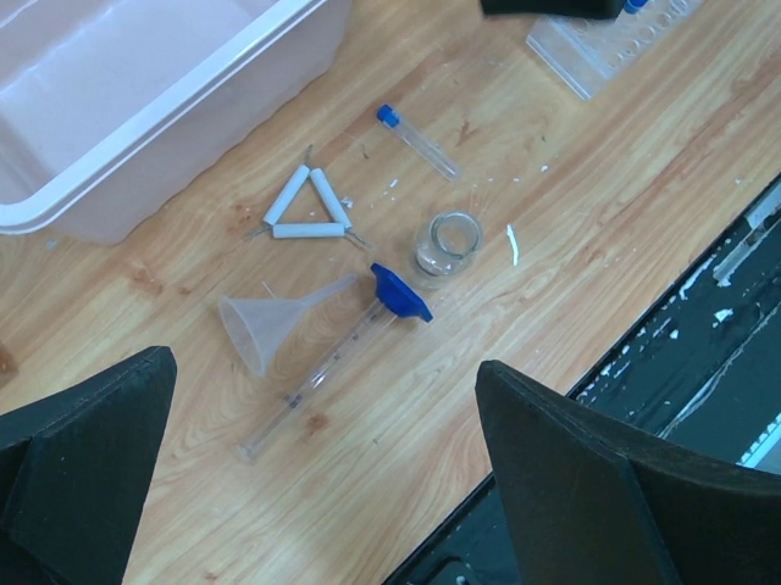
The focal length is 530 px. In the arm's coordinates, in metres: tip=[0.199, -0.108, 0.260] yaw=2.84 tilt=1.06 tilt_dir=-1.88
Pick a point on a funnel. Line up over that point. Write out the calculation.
Funnel: pixel (256, 327)
Spot straight below the gripper: (320, 386)
Gap right in the image: about -0.044 m
Gap up in the image: about 0.039 m
Image right, in the arm's axes = (cos(yaw), sin(yaw)) = (cos(2.84), sin(2.84)) = (-0.955, 0.297)
Image up, in the arm's axes = (-sin(yaw), cos(yaw)) = (-0.297, -0.955)
Move = gap right * image right + gap up * image up = -0.044 * (-0.955, 0.297) + 0.039 * (-0.297, -0.955) = (0.030, -0.050) m
Target = tip + move = (0.199, -0.108) + (0.030, -0.050) = (0.229, -0.158) m
Length of the move = sqrt(0.030^2 + (-0.050)^2) = 0.058 m
Lined up to begin with (within 0.02 m)? 0.058 >= 0.02, so no
